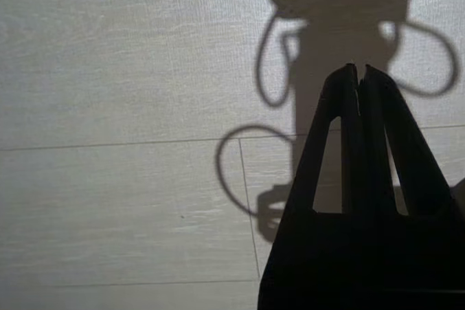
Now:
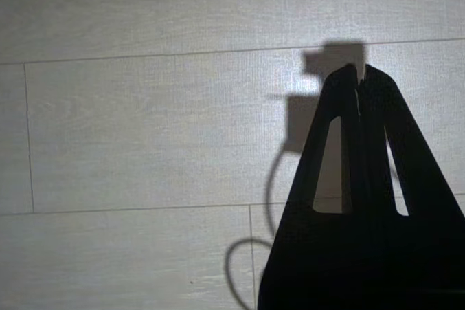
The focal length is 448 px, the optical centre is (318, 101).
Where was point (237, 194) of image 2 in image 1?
[224, 127]
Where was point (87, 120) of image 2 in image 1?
[31, 45]
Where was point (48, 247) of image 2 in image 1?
[20, 185]
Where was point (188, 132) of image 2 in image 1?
[157, 57]
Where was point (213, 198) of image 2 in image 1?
[197, 133]
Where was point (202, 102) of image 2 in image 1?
[170, 21]
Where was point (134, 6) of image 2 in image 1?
out of view
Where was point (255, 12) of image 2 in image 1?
out of view
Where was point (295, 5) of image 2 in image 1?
out of view
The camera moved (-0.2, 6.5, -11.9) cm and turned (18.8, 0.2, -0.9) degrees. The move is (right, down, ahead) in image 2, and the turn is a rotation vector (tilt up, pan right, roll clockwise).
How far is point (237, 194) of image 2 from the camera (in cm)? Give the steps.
Same point in image 1: (224, 127)
Lens distortion: small
With the camera's turn undone = (224, 127) rotated by (-18.8, -0.2, 0.9) degrees = (213, 282)
Disparity in y = 282 - 194 = 88 px
Pixels from centre = 282 - 101 = 181 px
Depth = (focal length × move down - pixels from centre × move ahead) / disparity = (448 × 6.5 - 181 × (-11.9)) / 88 = (2912 - (-2153.9)) / 88 = 5065.9 / 88 = 57.6 cm
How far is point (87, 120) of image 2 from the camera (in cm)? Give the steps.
Same point in image 1: (31, 45)
Lens distortion: small
With the camera's turn undone = (31, 45) rotated by (-18.8, -0.2, 0.9) degrees = (25, 189)
Disparity in y = 189 - 120 = 69 px
Pixels from centre = 189 - 101 = 88 px
Depth = (focal length × move down - pixels from centre × move ahead) / disparity = (448 × 6.5 - 88 × (-11.9)) / 69 = (2912 - (-1047.2)) / 69 = 3959.2 / 69 = 57.4 cm
